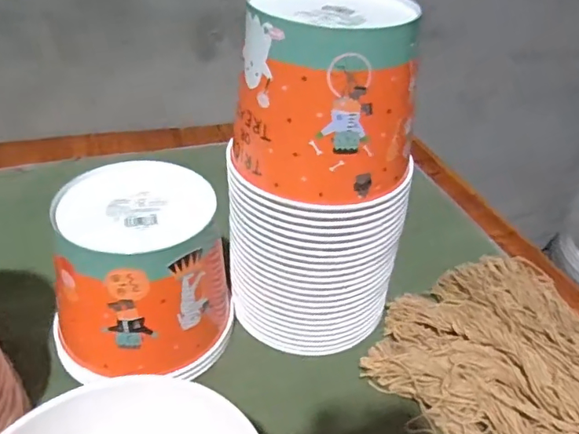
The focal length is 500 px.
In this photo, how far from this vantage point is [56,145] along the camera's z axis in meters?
0.80

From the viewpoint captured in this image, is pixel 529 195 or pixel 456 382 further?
pixel 529 195

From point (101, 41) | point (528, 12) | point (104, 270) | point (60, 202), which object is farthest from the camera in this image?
point (528, 12)

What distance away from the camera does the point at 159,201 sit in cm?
45.1

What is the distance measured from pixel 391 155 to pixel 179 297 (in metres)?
0.21

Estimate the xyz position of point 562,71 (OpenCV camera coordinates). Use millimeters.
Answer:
(628, -337, 1119)

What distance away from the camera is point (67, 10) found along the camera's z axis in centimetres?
73.9

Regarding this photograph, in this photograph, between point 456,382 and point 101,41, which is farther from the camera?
point 101,41

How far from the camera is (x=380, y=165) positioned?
388 millimetres

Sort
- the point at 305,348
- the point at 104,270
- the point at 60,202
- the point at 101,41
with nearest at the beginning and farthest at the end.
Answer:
the point at 104,270, the point at 60,202, the point at 305,348, the point at 101,41

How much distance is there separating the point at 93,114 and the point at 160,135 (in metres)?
0.11

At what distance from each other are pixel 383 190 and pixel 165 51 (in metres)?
0.54

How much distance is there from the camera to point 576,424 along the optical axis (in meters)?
0.41

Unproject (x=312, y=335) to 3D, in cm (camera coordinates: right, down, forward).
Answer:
(2.3, 11.8, 50.6)

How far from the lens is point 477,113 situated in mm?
1124

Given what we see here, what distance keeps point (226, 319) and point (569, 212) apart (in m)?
1.12

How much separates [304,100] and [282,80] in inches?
0.81

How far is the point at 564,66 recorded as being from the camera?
3.645 feet

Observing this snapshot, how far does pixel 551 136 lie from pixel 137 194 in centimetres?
108.8

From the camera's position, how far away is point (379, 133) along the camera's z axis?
0.37m

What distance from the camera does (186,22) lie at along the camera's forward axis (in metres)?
0.78

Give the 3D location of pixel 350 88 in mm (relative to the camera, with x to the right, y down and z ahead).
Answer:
(43, -90, 345)
